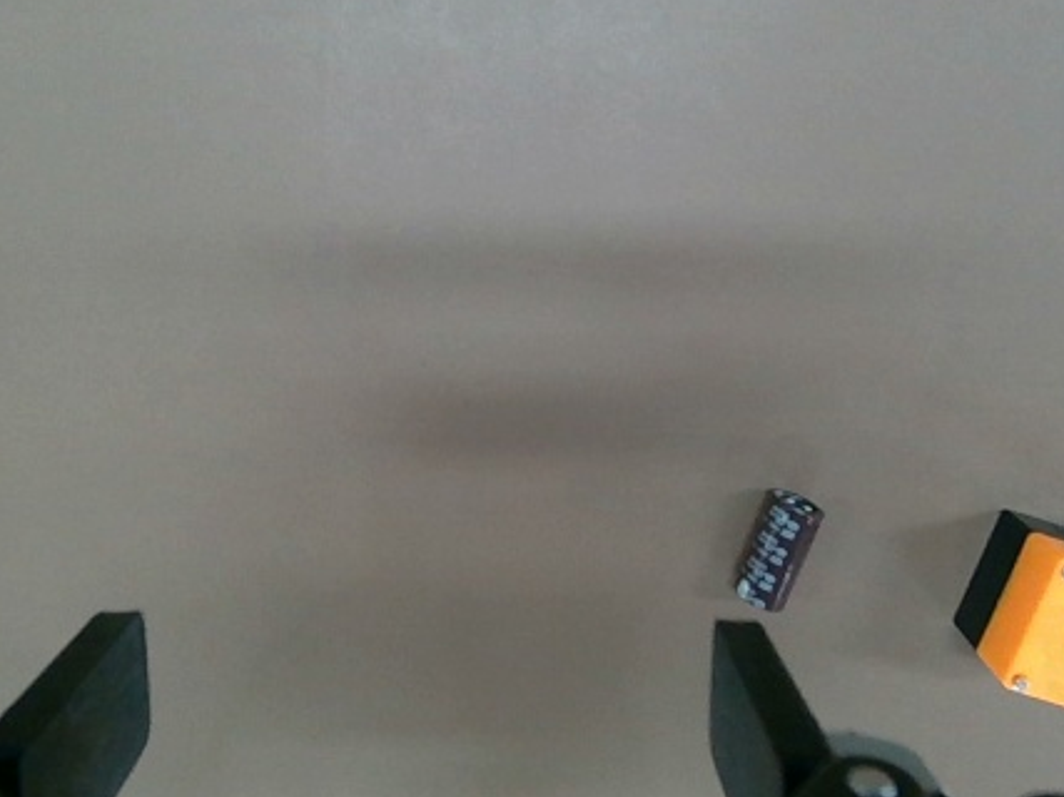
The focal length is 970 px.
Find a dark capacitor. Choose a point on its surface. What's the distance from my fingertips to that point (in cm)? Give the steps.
Where the fingertips would meet: pixel (438, 643), depth ≈ 16.4 cm
Dark capacitor: pixel (786, 524), depth ≈ 52.5 cm
Forward = object depth - fingertip depth = 52.5 - 16.4 = 36.1 cm
Right of the fingertips ≈ 16.6 cm
Down from the fingertips ≈ 6.7 cm
Straight-line distance = √(forward² + right² + down²) = √(36.1² + 16.6² + 6.7²) = 40.3 cm
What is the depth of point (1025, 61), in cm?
49.9
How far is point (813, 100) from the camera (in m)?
0.51
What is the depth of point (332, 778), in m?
0.59
